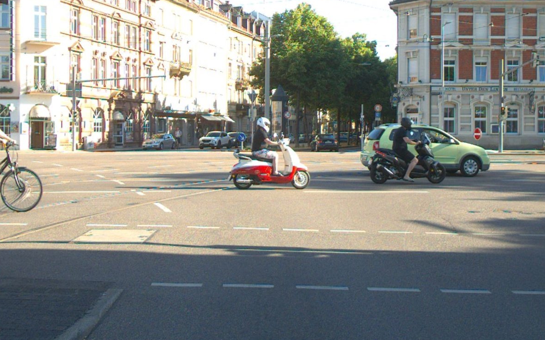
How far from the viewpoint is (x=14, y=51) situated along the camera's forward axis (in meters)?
56.2

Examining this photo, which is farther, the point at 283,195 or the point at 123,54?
the point at 123,54

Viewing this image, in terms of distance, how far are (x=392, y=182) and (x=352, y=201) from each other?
4.79m

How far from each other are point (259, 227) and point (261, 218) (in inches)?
42.3

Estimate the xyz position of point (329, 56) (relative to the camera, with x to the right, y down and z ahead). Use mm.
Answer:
(5311, -10020, 68302)

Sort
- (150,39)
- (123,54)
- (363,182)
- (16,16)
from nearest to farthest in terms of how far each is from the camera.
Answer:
(363,182), (16,16), (123,54), (150,39)

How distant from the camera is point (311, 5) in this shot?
6953 centimetres

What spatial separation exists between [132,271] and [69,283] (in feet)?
2.70

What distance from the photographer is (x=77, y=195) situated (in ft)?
49.8

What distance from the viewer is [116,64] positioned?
68834mm

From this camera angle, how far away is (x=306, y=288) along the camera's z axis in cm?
707

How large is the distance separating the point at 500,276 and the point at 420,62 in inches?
2042

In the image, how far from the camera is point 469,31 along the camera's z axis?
188ft

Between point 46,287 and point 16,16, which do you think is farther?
point 16,16

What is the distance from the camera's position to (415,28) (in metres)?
58.4

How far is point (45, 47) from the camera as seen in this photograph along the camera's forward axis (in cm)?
5765

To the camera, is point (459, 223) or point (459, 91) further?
point (459, 91)

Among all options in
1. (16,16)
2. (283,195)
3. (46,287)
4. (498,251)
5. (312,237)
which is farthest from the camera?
(16,16)

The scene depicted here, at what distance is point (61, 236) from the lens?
31.6ft

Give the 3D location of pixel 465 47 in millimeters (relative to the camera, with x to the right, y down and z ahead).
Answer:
(15019, -9153, 57532)

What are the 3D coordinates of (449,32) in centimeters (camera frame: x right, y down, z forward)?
(1387, -1026, 5757)

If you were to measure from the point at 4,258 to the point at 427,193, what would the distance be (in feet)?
35.2

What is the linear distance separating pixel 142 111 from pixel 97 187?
187ft
